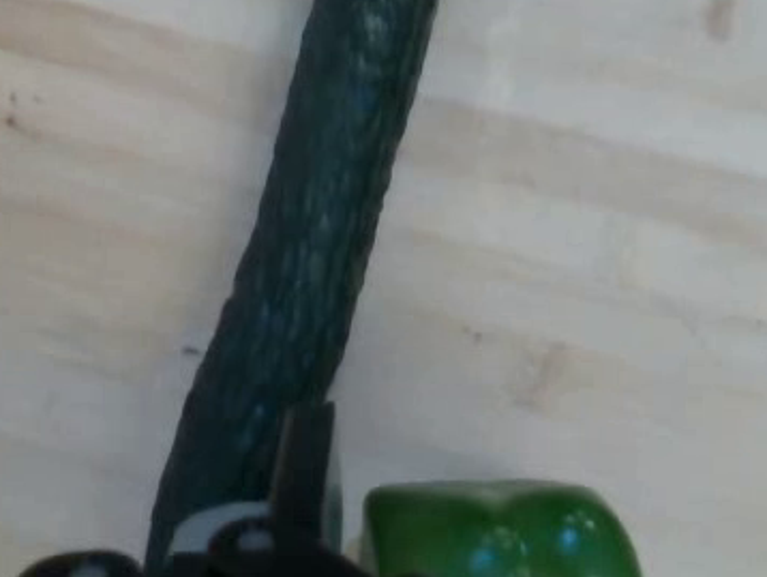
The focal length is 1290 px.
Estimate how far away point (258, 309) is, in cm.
33.8
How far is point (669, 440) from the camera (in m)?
0.367
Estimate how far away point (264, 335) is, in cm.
33.4
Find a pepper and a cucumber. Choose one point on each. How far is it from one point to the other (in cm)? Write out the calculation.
Pepper: pixel (538, 554), depth ≈ 26.6 cm
Cucumber: pixel (273, 357), depth ≈ 33.2 cm
Difference in the image plane ≈ 6.8 cm
Depth difference = 33.2 - 26.6 = 6.6 cm
Straight-line distance = √(difference in the image plane² + depth difference²) = √(6.8² + 6.6²) = 9.5 cm
